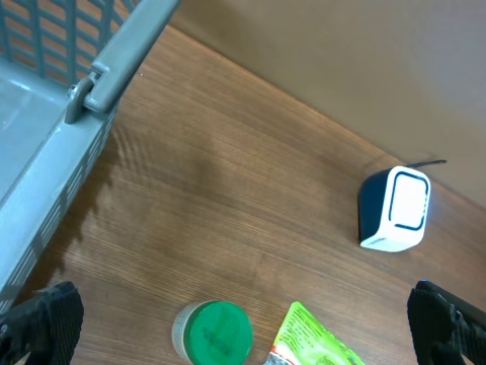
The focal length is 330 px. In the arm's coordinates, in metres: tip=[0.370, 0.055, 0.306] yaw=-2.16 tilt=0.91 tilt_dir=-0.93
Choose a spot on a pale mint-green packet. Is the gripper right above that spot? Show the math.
Pale mint-green packet: pixel (305, 345)
Spot straight below the gripper: (134, 310)
Error right in the picture ≈ 0.211 m
Error up in the picture ≈ -0.040 m
Picture right, in the arm's axes = (cos(yaw), sin(yaw)) = (cos(-2.16), sin(-2.16)) = (-0.556, -0.831)
Picture up, in the arm's axes = (-sin(yaw), cos(yaw)) = (0.831, -0.556)
Move = error right × picture right + error up × picture up = 0.211 × (-0.556, -0.831) + (-0.040) × (0.831, -0.556) = (-0.151, -0.153) m
New position = tip + move = (0.370, 0.055) + (-0.151, -0.153) = (0.219, -0.098) m
Length of the move = √((-0.151)² + (-0.153)²) = 0.215 m
Lined up (within 0.02 m)? 0.215 ≥ 0.02, so no
